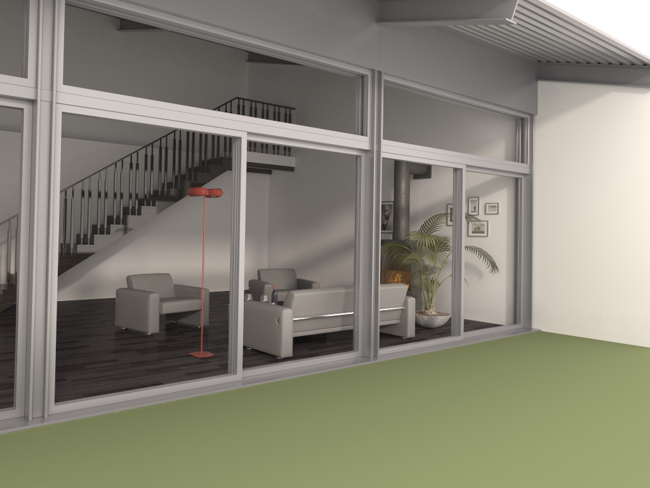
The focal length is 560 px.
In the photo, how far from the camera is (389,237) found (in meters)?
10.2

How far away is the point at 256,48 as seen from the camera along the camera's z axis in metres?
5.22

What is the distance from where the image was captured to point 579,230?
7574mm

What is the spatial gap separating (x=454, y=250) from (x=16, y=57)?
9069 mm

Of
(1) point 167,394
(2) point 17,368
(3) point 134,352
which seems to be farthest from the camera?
(3) point 134,352

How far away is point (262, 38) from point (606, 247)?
516 cm

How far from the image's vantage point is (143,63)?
12366 mm

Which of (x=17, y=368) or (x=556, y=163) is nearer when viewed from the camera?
(x=17, y=368)

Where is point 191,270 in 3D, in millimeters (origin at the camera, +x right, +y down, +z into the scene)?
(-2848, 1026, 11991)

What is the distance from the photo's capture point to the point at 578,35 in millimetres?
5980

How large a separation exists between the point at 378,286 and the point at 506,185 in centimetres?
347

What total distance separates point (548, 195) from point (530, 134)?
910 millimetres

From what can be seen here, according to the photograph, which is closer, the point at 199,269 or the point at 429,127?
the point at 429,127

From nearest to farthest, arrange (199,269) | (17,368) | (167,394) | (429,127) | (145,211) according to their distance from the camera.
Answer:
(17,368), (167,394), (429,127), (145,211), (199,269)

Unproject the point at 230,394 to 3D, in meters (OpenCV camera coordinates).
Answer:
(-0.77, 1.41, 4.59)

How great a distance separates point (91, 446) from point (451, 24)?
4.59 metres

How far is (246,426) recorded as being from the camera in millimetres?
3848

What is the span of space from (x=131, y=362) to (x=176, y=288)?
2.44 meters

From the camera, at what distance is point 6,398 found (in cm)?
438

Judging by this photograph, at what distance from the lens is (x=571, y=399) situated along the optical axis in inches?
181

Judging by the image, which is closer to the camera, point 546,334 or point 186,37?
point 546,334

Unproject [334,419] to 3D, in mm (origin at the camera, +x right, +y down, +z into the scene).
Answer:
(66, 1410, 4033)

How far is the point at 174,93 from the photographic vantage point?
12820mm
